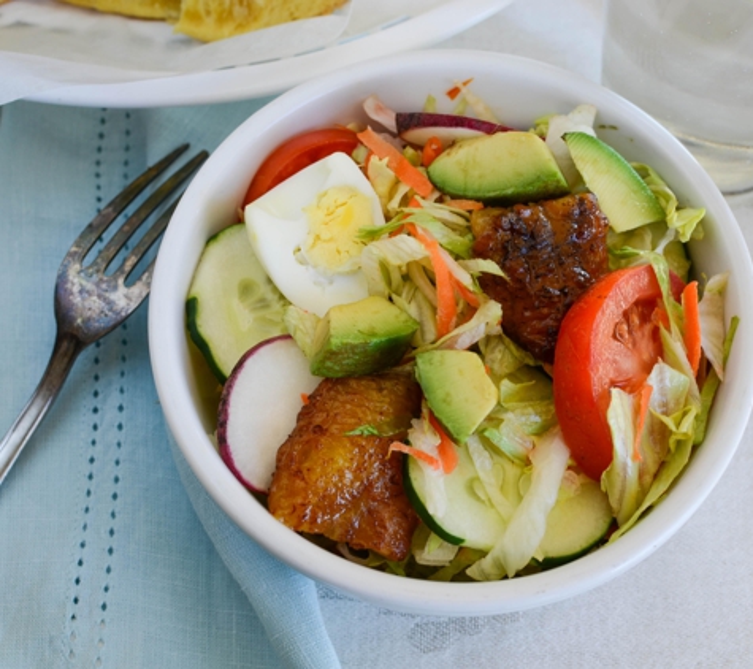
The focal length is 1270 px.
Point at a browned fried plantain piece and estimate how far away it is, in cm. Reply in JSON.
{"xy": [349, 465], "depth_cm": 32.5}
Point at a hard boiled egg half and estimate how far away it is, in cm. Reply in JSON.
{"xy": [316, 233], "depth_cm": 36.6}
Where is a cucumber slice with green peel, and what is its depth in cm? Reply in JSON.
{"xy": [232, 302], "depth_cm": 36.1}
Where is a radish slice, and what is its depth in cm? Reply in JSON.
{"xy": [262, 408], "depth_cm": 34.0}
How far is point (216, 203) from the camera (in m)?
0.365
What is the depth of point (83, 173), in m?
0.432
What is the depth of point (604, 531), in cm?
32.8
